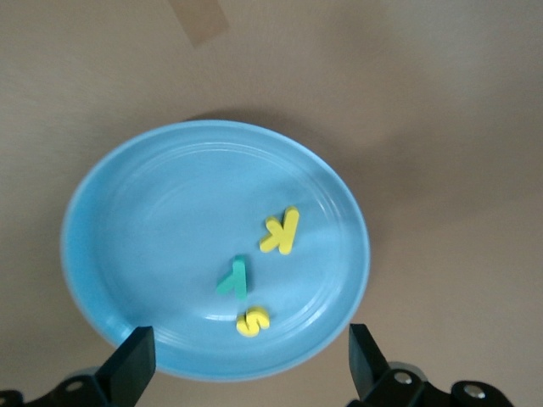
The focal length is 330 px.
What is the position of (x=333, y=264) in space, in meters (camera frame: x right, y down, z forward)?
(0.043, 0.041, 0.237)

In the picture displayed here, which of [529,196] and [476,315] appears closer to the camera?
[529,196]

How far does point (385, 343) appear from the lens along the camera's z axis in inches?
10.98

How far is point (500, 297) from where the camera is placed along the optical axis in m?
0.266

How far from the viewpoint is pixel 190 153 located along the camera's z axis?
0.663 ft

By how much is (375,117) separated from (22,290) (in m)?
0.280

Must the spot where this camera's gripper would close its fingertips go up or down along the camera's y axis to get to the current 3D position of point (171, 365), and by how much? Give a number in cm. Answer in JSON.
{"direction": "down", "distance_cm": 5.9}

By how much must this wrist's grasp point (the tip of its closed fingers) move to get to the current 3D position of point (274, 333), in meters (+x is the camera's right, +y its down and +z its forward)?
(0.011, 0.038, 0.095)

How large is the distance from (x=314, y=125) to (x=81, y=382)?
0.564 feet

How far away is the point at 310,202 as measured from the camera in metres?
0.221

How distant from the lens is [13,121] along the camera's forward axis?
19.7 cm

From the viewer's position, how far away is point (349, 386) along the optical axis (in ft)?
0.974

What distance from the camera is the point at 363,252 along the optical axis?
21.5cm

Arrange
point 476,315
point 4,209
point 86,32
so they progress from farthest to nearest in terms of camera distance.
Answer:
1. point 476,315
2. point 4,209
3. point 86,32

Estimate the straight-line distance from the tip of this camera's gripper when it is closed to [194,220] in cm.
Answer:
9.1

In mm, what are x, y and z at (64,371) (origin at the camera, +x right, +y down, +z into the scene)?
(-177, 139, 275)

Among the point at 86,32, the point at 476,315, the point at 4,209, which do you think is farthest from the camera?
the point at 476,315

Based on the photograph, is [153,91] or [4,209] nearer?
[153,91]

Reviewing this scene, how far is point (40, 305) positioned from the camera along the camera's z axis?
0.814 feet

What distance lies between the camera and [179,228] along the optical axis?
22.5cm

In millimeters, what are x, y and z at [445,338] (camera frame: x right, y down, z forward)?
(147, 113, 280)

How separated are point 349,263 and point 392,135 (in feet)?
0.297

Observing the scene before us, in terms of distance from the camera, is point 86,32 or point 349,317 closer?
point 86,32

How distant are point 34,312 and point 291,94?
9.87 inches

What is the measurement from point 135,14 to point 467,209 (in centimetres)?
24.6

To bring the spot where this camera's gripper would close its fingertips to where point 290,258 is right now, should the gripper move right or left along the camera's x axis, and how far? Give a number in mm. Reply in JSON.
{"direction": "right", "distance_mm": 22}

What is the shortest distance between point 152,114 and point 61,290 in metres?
0.153
